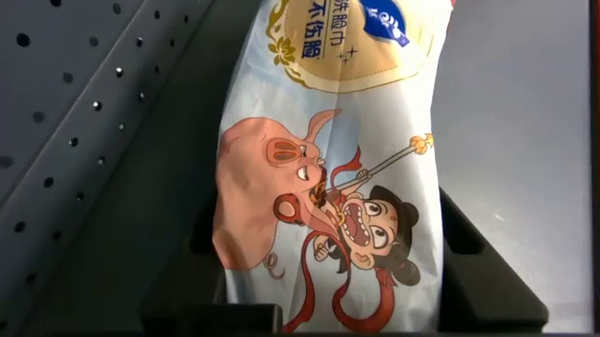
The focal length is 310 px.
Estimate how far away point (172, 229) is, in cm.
19.5
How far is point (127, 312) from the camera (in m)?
0.183
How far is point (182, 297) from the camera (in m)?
0.082
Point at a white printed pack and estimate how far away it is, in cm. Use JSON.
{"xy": [328, 239], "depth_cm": 9.3}
